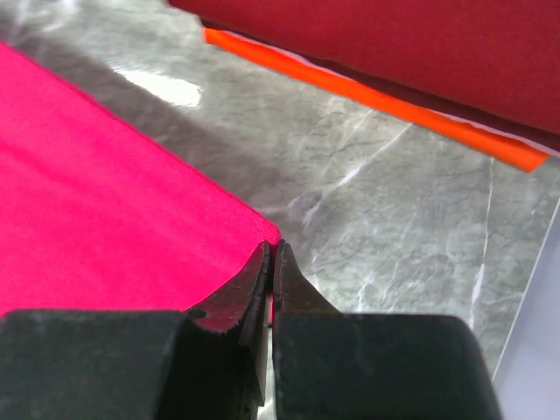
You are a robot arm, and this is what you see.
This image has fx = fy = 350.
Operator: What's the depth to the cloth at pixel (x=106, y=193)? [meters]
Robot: 0.22 meters
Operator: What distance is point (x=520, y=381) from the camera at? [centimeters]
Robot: 27 centimeters
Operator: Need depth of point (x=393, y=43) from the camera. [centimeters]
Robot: 15 centimeters
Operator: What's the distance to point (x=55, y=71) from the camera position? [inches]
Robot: 9 inches
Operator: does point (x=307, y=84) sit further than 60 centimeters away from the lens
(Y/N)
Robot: N
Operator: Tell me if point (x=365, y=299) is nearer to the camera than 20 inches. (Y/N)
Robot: Y
